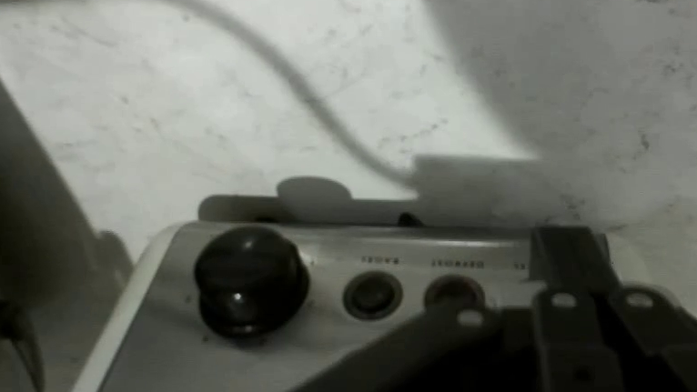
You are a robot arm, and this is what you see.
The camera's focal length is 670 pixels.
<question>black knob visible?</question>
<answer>Yes</answer>
